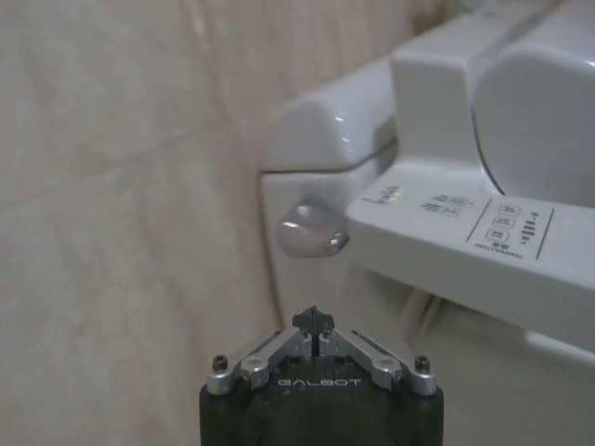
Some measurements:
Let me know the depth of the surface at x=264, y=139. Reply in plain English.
The estimated depth of the surface at x=264, y=139 from the camera is 38.6 cm.

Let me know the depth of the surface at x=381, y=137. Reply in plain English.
The estimated depth of the surface at x=381, y=137 from the camera is 36.0 cm.

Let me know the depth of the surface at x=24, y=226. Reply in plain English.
The estimated depth of the surface at x=24, y=226 from the camera is 23.8 cm.

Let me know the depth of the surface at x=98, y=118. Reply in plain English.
The estimated depth of the surface at x=98, y=118 from the camera is 27.2 cm.

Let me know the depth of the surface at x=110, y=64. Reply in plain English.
The estimated depth of the surface at x=110, y=64 from the camera is 28.0 cm.

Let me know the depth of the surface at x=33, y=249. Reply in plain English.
The estimated depth of the surface at x=33, y=249 from the camera is 24.1 cm.

